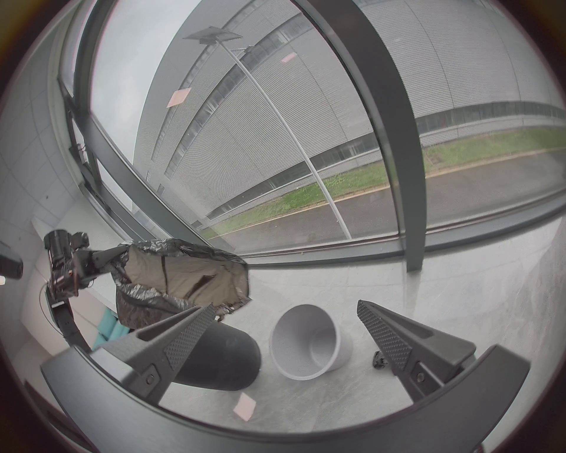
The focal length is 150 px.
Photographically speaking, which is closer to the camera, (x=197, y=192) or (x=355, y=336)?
(x=355, y=336)

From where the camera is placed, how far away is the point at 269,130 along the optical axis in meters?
0.448

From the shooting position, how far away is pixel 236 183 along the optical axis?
26.37 inches

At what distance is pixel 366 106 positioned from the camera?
268mm

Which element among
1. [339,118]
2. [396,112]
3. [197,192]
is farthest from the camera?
[197,192]

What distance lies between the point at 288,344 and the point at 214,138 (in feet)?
2.633

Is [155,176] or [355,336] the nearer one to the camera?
[355,336]

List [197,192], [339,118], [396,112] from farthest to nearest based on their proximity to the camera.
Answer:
[197,192] > [339,118] > [396,112]

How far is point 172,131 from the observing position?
1.735 ft

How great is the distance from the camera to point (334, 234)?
28.50 inches

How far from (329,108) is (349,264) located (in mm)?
649

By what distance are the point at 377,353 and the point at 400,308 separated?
0.182m

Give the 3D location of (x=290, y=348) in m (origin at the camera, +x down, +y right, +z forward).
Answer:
(0.416, 0.025, 0.446)

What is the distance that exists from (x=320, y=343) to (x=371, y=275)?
0.356 meters

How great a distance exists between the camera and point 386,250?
0.571 metres

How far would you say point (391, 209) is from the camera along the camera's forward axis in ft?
1.675

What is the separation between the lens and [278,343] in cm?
42.2

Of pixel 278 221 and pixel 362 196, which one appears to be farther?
pixel 278 221

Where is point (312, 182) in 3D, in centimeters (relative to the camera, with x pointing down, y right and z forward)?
(-17.0, 11.0, 55.3)

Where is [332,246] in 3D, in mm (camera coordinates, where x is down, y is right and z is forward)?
(100, 254, 768)

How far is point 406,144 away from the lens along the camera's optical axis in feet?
0.729

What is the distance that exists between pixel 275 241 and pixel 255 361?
0.643 meters

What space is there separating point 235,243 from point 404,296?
1.049 metres
